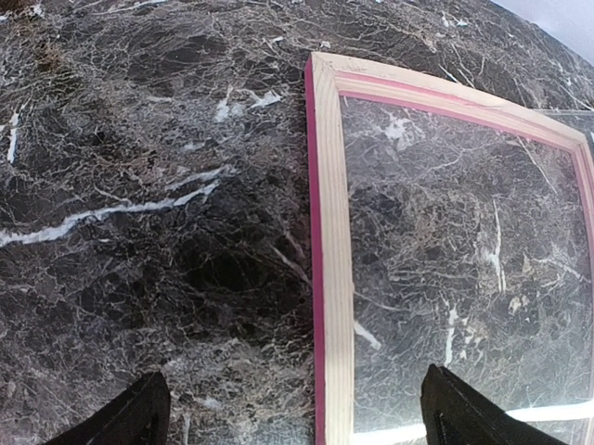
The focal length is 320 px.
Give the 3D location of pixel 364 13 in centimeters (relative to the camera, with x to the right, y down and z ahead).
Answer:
(6.4, -18.0, 22.7)

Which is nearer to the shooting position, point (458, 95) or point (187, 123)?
point (187, 123)

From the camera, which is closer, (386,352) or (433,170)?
(386,352)

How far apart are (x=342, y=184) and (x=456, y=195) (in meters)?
0.098

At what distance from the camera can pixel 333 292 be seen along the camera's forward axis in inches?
5.98

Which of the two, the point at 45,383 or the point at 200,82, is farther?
the point at 200,82

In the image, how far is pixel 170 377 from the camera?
0.480ft

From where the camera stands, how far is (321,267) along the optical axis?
0.155 meters

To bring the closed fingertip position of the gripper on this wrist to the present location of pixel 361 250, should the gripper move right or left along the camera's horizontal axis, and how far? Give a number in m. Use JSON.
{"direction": "right", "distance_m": 0.039}

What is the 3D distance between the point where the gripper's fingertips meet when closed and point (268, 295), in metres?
0.076

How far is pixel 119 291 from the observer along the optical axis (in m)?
0.151

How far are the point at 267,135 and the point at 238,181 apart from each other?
3.4 cm

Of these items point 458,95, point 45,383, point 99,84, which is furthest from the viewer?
point 458,95

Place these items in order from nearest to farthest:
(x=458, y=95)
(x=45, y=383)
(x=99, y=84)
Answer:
(x=45, y=383), (x=99, y=84), (x=458, y=95)

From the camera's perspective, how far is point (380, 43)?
8.72 inches

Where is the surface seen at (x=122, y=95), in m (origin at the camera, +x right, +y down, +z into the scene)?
(-0.106, -0.082, 0.173)

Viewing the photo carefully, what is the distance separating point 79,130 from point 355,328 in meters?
0.205

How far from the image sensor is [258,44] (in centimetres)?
19.8

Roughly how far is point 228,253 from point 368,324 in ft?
0.289

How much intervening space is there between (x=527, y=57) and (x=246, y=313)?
1.386ft

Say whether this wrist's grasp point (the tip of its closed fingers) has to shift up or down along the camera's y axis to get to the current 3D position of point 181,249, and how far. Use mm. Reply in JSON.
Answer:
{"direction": "up", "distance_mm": 40}

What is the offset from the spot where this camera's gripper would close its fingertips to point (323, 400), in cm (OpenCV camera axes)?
(1.5, 3.5, 5.0)

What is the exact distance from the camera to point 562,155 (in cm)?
25.0

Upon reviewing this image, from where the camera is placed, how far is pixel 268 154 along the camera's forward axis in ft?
0.598

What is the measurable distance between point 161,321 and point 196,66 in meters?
0.158

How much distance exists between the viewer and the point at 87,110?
0.166 metres

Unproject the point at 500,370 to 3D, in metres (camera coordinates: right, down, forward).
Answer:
(0.157, 0.109, 0.183)
